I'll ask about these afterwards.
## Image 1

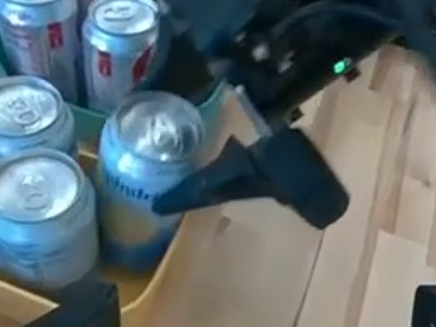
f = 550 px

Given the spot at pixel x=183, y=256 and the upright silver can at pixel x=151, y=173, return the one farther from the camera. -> the spot at pixel x=183, y=256
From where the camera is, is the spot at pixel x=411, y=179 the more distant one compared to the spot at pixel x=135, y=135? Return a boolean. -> true
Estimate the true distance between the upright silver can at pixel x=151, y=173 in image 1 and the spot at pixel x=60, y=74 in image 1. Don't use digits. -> eighteen centimetres
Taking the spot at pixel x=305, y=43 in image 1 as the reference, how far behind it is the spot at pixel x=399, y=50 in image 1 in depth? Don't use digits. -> thirty-six centimetres
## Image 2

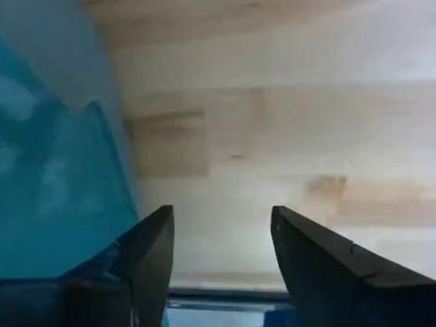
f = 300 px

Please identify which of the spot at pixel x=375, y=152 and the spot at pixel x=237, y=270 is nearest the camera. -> the spot at pixel x=375, y=152
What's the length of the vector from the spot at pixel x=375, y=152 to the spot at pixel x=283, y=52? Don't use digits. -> six centimetres
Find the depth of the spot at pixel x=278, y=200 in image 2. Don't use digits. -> fifteen centimetres
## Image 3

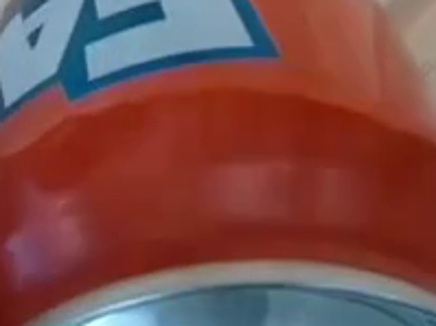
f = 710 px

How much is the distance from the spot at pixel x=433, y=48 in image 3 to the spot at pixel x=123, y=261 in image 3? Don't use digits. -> fifteen centimetres
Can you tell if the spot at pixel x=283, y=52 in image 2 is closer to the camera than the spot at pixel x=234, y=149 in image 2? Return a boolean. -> true
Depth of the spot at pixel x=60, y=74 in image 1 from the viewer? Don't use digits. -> forty-seven centimetres
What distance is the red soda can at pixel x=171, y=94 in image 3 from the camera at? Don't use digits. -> seven centimetres
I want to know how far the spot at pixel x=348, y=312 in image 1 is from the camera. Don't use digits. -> forty-two centimetres
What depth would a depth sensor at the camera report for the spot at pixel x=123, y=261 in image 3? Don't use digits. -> six centimetres
